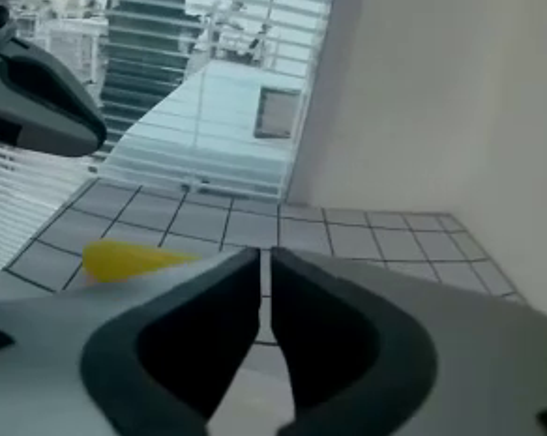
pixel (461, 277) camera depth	35 cm
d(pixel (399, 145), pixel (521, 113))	19 cm
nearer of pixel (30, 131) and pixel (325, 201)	pixel (30, 131)
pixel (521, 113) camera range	31 cm
